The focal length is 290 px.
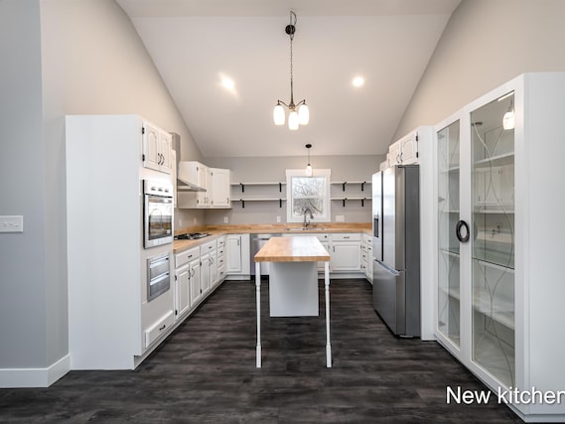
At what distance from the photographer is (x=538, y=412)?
1.66 metres

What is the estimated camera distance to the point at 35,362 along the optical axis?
2.24 m

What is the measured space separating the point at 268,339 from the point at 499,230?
2.20 meters

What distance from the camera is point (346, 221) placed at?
5844mm

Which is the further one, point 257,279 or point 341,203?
point 341,203

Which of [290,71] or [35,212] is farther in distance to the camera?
[290,71]

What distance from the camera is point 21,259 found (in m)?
2.23

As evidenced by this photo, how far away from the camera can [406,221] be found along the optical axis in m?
2.81

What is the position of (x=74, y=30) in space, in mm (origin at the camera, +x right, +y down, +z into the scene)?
(-1780, -1562, 2592)

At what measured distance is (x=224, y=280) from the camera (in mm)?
5295

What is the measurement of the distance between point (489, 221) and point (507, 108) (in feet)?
2.62

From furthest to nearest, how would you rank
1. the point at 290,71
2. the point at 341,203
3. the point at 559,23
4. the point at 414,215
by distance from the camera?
1. the point at 341,203
2. the point at 290,71
3. the point at 414,215
4. the point at 559,23

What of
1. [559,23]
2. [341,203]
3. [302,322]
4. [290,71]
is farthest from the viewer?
[341,203]

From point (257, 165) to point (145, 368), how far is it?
420 centimetres

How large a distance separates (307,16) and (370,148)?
2.83 m

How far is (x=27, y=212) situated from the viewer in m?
2.23

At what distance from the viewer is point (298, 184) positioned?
5.90 metres

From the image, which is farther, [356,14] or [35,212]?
[356,14]

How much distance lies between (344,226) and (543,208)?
163 inches

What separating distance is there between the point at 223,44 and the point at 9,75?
2.32 m

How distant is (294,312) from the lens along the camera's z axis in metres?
3.53

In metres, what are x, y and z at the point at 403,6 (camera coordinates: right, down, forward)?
(1.38, -2.33, 3.28)

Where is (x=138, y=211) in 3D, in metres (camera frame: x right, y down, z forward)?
(-1.16, -0.01, 2.42)
